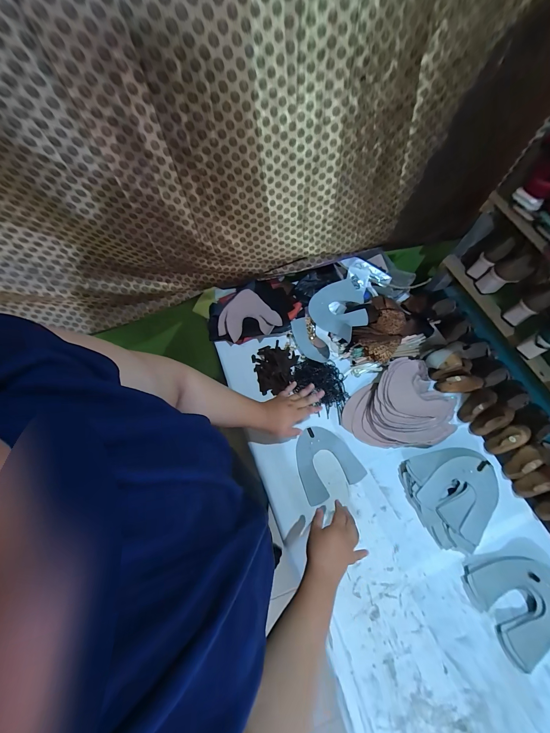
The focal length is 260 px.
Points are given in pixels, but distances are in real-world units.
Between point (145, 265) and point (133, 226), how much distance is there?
0.14m

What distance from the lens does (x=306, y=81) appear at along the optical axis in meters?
0.47

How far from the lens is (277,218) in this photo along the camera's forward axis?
0.67 m

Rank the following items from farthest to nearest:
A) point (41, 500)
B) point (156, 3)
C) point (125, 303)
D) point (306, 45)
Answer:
point (125, 303), point (306, 45), point (156, 3), point (41, 500)

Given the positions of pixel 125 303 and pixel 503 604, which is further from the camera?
pixel 125 303

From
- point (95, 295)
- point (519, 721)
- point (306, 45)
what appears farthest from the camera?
point (95, 295)

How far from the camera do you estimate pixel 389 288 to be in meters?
0.84

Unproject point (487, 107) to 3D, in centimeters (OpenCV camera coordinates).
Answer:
(49.8, -60.7, 61.3)

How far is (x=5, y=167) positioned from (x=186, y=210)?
1.021ft

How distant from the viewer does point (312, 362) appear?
0.77 m

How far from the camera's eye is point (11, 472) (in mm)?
157

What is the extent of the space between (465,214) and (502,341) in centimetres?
48.3

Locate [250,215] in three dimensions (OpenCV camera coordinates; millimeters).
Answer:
(-61, -374, 647)

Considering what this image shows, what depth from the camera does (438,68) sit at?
0.51m

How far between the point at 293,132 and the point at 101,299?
2.176 ft

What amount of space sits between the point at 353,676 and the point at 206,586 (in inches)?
20.31

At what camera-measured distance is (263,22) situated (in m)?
0.38

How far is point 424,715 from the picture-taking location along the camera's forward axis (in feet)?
1.55

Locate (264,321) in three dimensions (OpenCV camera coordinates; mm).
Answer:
(-32, -139, 807)

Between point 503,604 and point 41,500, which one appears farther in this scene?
point 503,604

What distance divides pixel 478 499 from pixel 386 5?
93.3cm

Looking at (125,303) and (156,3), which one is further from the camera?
(125,303)

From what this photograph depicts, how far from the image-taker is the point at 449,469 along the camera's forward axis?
0.62 meters
